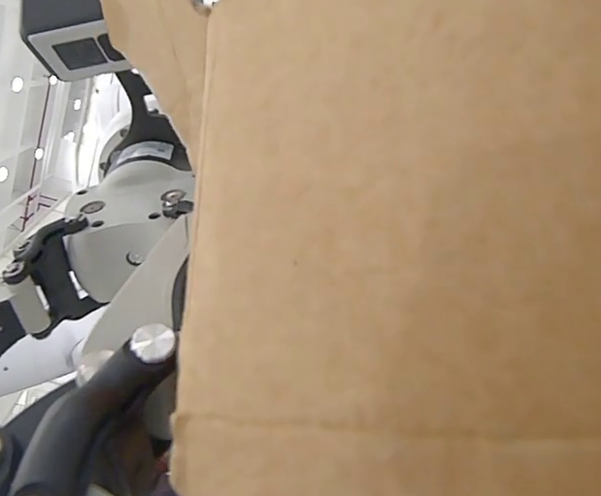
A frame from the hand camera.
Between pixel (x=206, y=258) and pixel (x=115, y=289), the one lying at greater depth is pixel (x=115, y=289).
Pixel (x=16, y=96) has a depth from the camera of five thousand seven hundred sixty-three millimetres.
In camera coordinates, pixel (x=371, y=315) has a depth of sixty-three millimetres.
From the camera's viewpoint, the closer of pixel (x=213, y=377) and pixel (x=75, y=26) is pixel (x=213, y=377).
